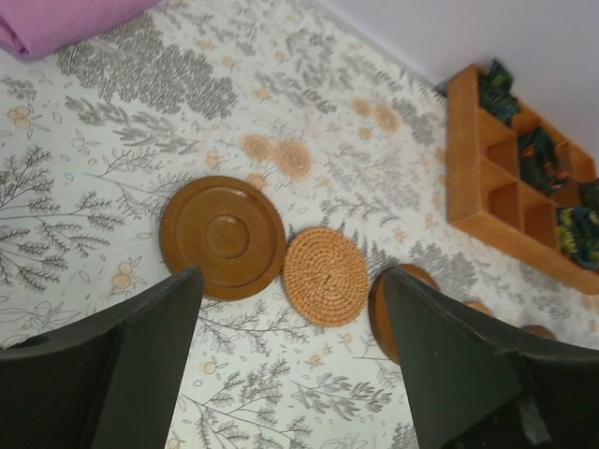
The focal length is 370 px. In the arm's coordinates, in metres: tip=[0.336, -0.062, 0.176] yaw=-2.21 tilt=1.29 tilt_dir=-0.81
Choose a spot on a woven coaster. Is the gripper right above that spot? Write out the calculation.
Woven coaster: at (325, 271)
Going straight down, the gripper lands at: (189, 319)
Gap right in the picture ~ 0.122 m
Gap up in the picture ~ 0.052 m
Picture right, in the arm's axes = (cos(yaw), sin(yaw)) = (cos(-2.21), sin(-2.21)) = (-0.597, -0.803)
Picture up, in the arm's axes = (-sin(yaw), cos(yaw)) = (0.803, -0.597)
Move = gap right * picture right + gap up * picture up = 0.122 * (-0.597, -0.803) + 0.052 * (0.803, -0.597) = (-0.031, -0.129) m
Goal = tip + move = (0.336, -0.062) + (-0.031, -0.129) = (0.305, -0.191) m
Distance to move = sqrt((-0.031)**2 + (-0.129)**2) = 0.133 m
Lined up (within 0.02 m)? 0.133 >= 0.02, so no
